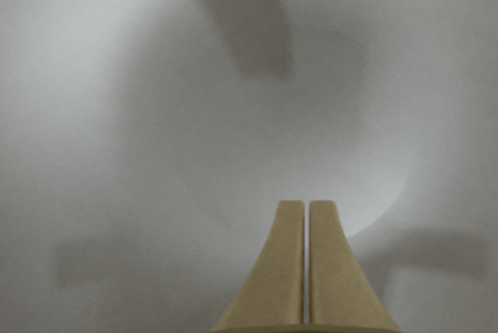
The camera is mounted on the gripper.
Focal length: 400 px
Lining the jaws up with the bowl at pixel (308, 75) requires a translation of 1 mm to the right and 29 mm up.
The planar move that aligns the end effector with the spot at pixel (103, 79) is 57 mm to the left and 29 mm up.
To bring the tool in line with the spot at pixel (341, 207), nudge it right.
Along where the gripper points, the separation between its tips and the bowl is 31 mm.
